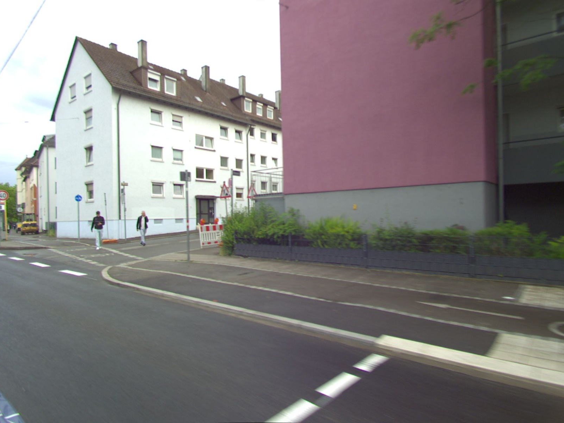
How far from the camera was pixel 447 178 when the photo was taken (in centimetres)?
916

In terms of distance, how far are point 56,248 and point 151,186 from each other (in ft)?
25.6

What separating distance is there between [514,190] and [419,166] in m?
3.70

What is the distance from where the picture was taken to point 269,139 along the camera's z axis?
37.7 m

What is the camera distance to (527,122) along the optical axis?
1080cm

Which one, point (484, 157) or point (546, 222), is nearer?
point (484, 157)

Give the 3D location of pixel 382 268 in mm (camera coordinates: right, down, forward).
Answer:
(2588, 1442, 9266)

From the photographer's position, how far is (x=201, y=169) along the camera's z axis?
3066 centimetres

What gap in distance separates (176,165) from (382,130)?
20.1 m

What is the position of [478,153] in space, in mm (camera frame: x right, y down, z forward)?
(4739, -1355, 8770)

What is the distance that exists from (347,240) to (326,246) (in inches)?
25.0

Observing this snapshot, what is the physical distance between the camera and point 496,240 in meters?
8.07

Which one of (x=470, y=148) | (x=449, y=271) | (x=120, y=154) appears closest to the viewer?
(x=449, y=271)

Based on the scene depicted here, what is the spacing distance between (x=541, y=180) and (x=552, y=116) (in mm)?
1789

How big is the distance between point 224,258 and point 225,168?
20417mm

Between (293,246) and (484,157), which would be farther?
(293,246)

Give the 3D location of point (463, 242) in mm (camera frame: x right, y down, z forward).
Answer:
(4342, 719, 8733)

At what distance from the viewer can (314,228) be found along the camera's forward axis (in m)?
10.7

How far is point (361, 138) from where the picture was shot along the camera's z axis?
10604mm

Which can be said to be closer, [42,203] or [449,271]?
[449,271]

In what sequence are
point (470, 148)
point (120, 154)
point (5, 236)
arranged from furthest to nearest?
point (5, 236) > point (120, 154) > point (470, 148)

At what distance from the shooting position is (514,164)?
990 centimetres

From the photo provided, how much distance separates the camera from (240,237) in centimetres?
1281
